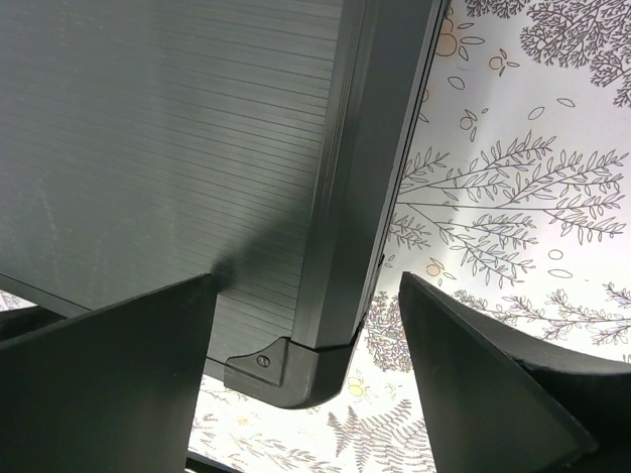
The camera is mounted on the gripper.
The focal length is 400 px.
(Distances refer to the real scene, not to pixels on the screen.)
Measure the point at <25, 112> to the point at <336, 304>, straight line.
6 inches
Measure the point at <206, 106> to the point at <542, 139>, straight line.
6 inches
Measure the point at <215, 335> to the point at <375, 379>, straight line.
6 inches
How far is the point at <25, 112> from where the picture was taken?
6 inches
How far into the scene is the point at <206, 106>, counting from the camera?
5 inches
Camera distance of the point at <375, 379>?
11 inches
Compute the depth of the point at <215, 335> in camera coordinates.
6 inches
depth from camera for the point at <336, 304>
6 inches
